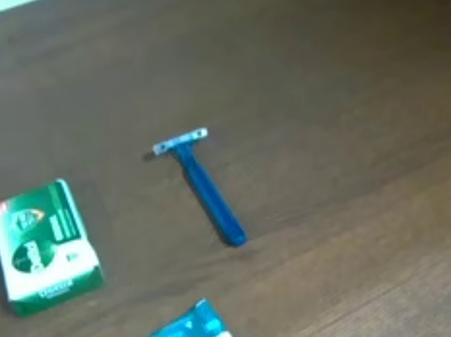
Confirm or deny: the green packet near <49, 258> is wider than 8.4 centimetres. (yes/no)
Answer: no
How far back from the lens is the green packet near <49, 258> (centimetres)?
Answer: approx. 40.3 centimetres
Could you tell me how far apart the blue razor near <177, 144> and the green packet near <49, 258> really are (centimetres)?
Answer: approx. 14.0 centimetres
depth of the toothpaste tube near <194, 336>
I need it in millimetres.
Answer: approx. 384 millimetres
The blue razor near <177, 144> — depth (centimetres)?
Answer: approx. 49.9 centimetres
